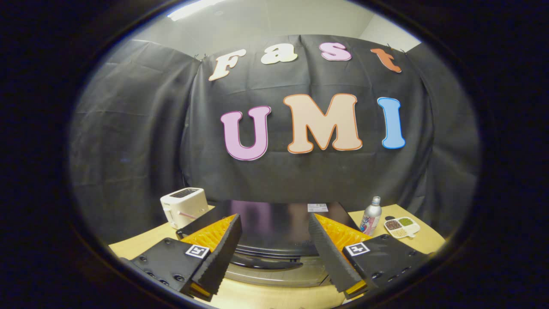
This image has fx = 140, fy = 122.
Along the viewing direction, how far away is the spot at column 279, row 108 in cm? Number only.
64.1
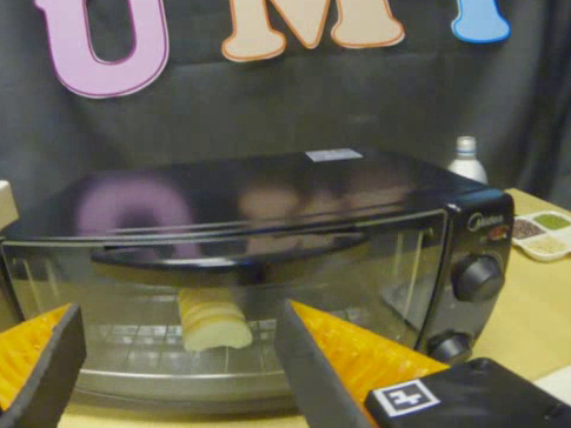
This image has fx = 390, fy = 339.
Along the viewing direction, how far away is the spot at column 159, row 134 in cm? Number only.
68.9
